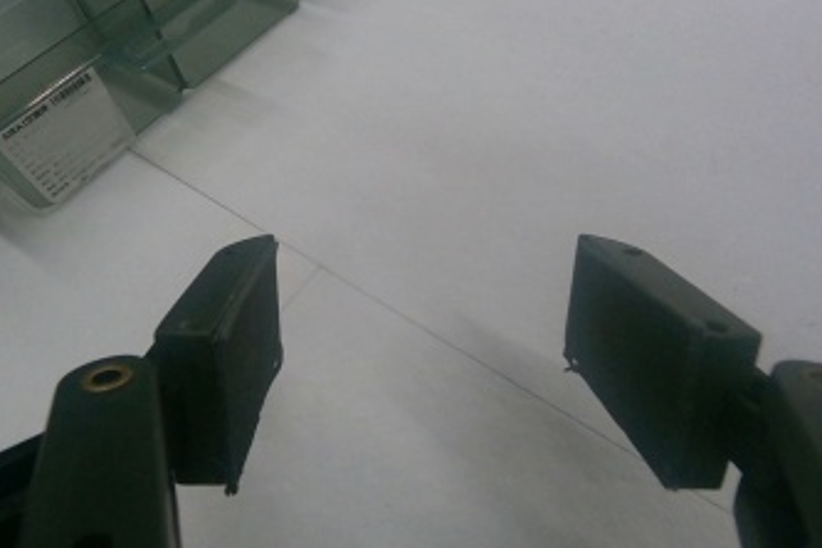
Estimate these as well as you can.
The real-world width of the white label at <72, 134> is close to 3 centimetres.
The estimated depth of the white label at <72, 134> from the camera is 16 centimetres.
